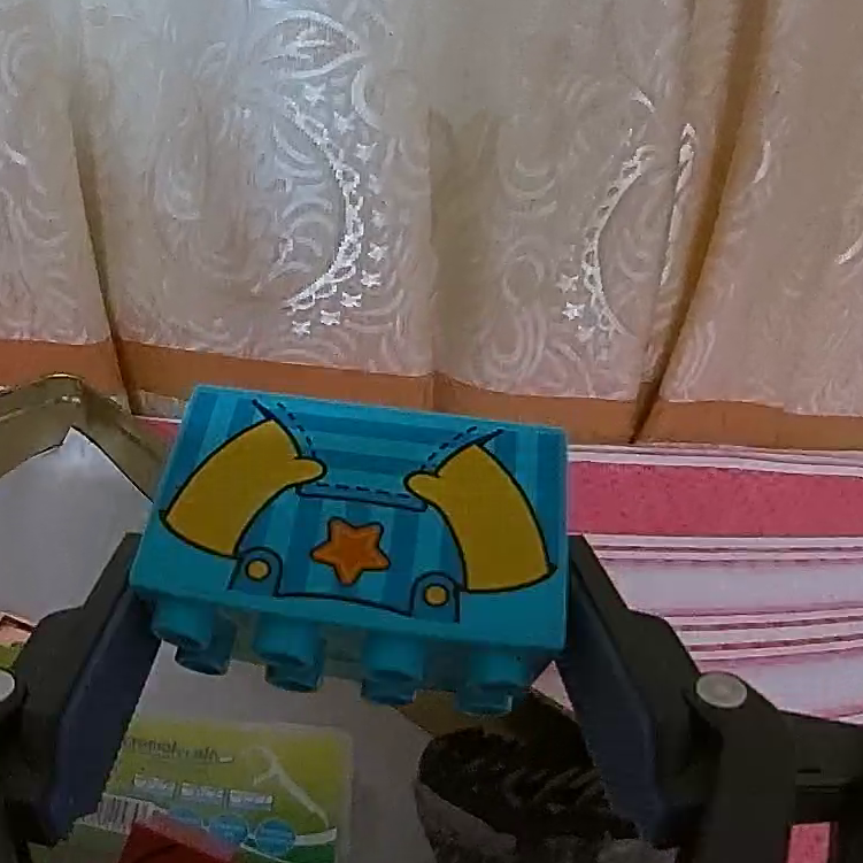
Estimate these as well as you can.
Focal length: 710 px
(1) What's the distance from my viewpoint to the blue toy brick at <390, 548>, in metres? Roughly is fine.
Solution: ~0.10 m
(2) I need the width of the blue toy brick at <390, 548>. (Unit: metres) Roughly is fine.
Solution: ~0.04 m
